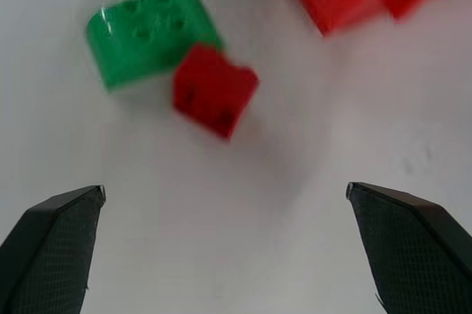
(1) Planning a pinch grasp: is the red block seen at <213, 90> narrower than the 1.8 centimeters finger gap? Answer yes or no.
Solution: No
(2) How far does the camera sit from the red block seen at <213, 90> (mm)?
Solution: Estimated at 149 millimeters.
